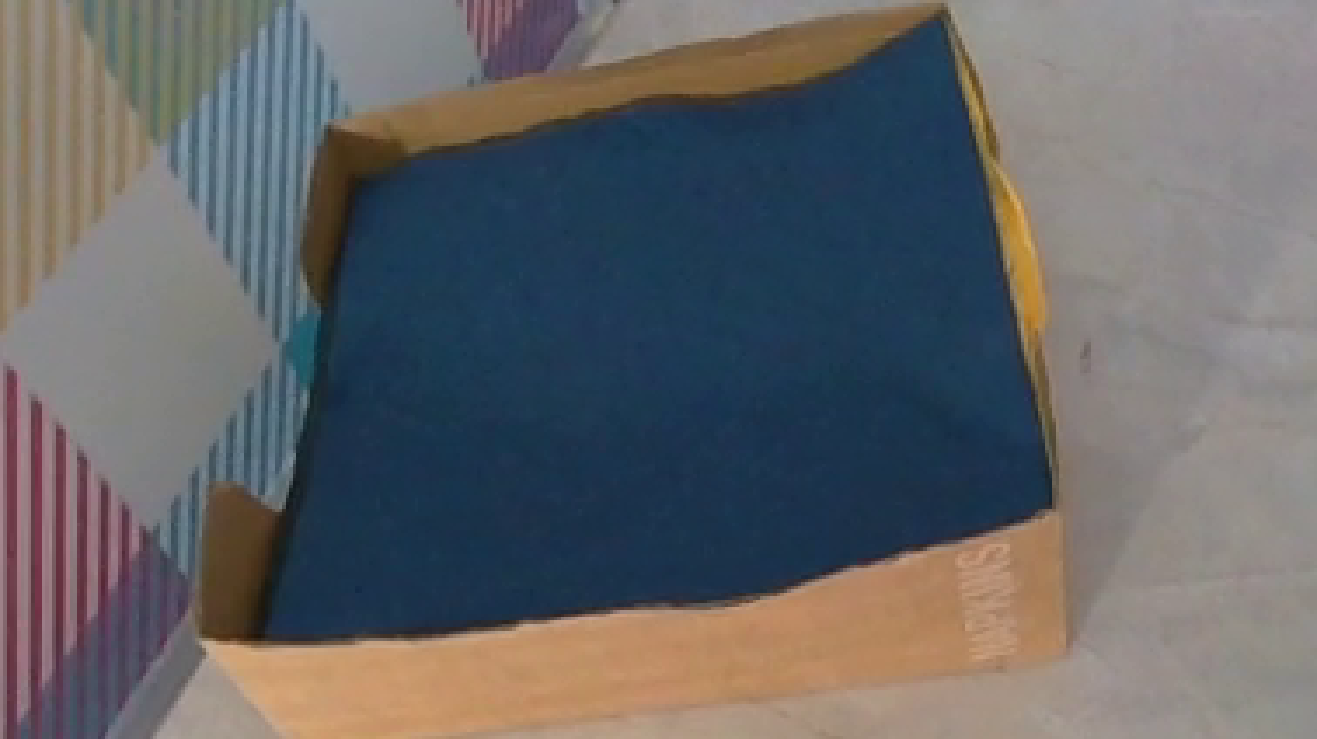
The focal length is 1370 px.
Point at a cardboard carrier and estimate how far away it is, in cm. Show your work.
Pixel: (681, 416)
Edges: (309, 417), (1042, 328)
Span in pixels = √((1042 - 309)² + (417 - 328)²) = 738 px
True span ≈ 20.6 cm
Depth = focal length × true span / span in pixels = 1370 × 20.6 / 738 = 38.2 cm
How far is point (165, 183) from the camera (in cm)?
43.4
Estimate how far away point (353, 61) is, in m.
0.51
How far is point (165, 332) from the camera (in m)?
0.44
